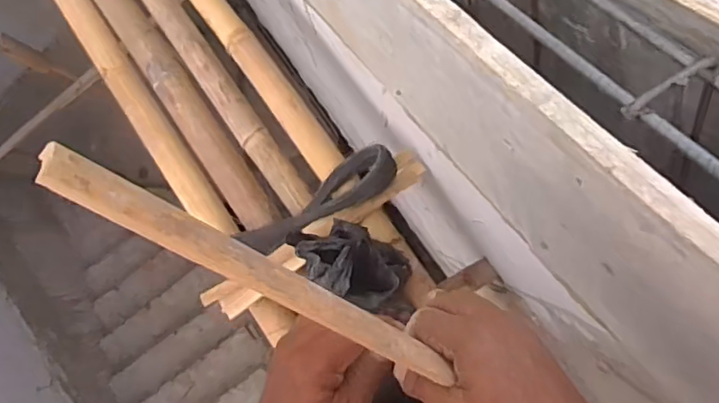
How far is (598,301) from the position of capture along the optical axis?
1.933 ft

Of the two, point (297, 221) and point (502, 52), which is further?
point (297, 221)

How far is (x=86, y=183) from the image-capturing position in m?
0.22

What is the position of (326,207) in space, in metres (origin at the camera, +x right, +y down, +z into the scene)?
(-0.070, 0.013, 1.238)

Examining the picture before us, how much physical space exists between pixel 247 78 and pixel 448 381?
1.09 metres

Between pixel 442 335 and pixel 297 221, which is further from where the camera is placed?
pixel 297 221

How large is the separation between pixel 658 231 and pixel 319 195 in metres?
0.94

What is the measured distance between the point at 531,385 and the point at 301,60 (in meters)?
1.90

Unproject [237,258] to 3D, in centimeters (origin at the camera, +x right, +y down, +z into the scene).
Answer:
(-5.5, 2.6, 26.3)

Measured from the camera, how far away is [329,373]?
0.38m

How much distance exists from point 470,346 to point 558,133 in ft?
0.48

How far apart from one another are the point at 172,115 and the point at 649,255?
45.67 inches

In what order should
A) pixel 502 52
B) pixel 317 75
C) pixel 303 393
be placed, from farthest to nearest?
pixel 317 75 > pixel 502 52 > pixel 303 393

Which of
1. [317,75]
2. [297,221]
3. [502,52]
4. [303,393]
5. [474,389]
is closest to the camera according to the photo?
[474,389]

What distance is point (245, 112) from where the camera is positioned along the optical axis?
4.342 ft

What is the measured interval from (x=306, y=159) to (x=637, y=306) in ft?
2.99

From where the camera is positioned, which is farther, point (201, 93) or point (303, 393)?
point (201, 93)

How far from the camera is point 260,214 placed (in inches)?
51.39

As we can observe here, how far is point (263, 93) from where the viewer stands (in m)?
1.31

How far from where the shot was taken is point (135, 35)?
1.34m

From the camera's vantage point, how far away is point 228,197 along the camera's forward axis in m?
1.32

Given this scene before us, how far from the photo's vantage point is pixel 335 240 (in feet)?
3.61

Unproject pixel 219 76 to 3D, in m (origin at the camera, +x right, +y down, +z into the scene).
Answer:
(-0.322, -0.287, 1.331)
